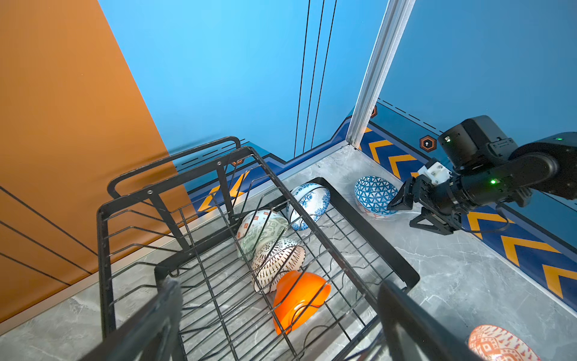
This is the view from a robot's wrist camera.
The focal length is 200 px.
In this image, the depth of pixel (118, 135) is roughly 12.6 inches.
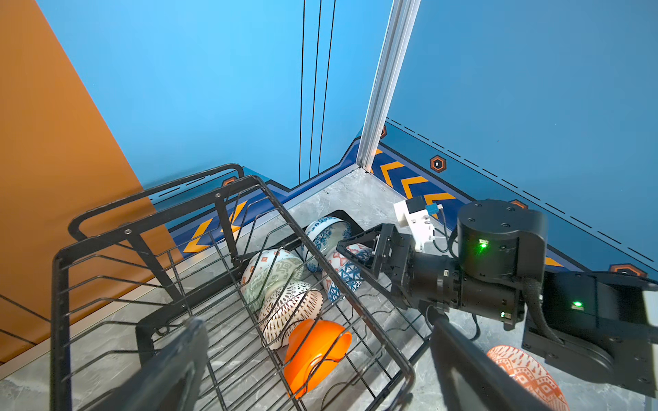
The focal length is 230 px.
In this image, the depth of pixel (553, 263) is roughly 20.4 inches.
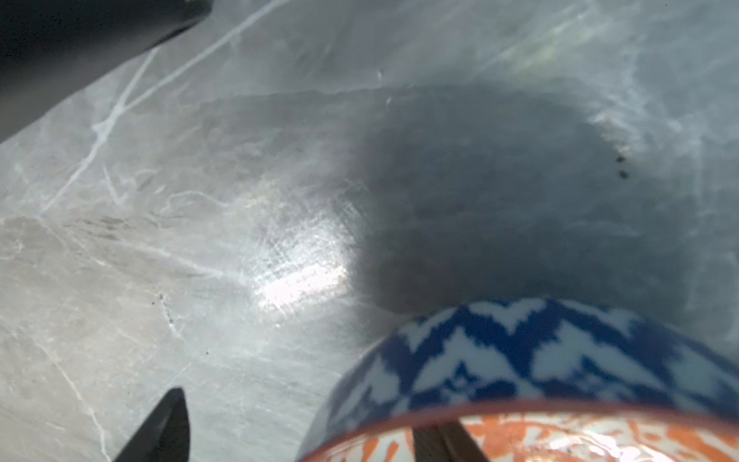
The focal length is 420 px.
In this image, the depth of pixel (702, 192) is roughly 4.2 inches.
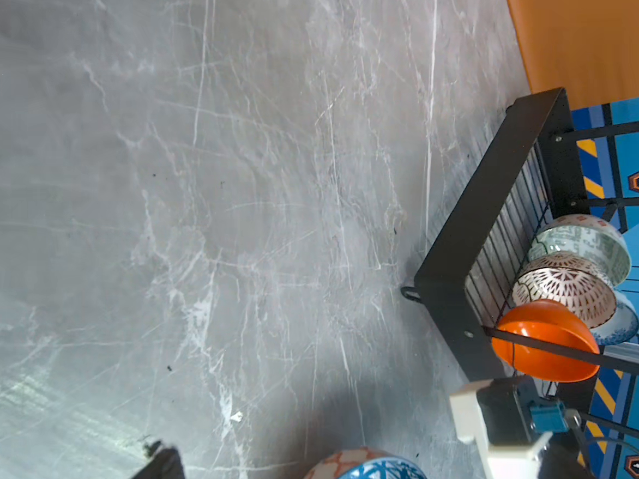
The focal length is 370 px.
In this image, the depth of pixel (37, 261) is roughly 7.1 inches.
